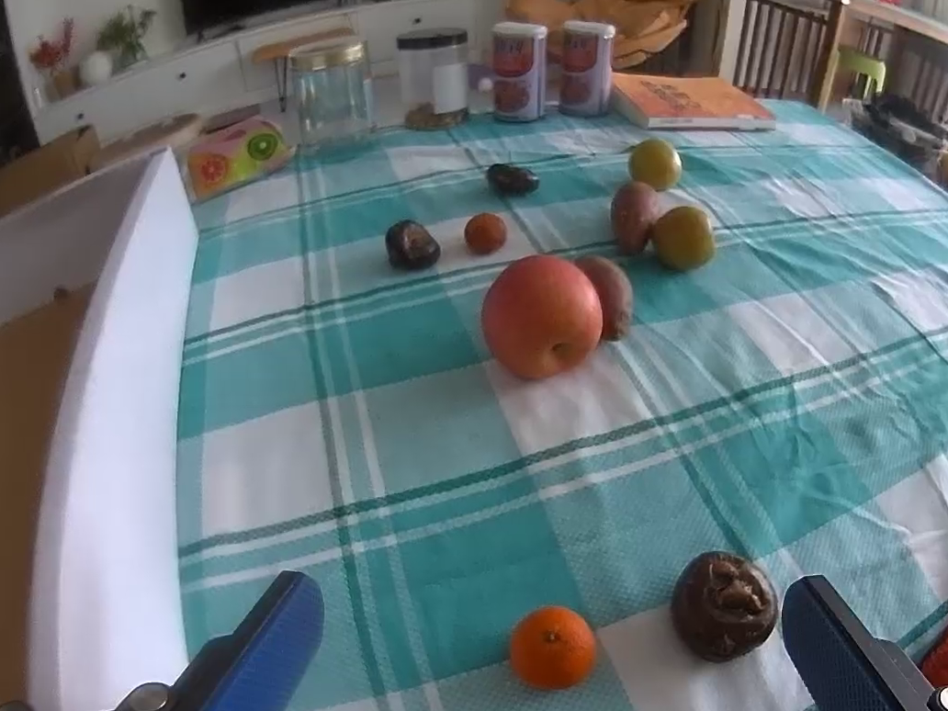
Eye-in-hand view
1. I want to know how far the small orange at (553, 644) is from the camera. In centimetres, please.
21 centimetres
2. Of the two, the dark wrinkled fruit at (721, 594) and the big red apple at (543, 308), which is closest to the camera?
the dark wrinkled fruit
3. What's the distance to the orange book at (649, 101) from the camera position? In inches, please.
25 inches
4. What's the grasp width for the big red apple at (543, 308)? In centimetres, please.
7 centimetres
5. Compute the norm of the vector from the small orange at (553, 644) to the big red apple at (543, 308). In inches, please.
7 inches
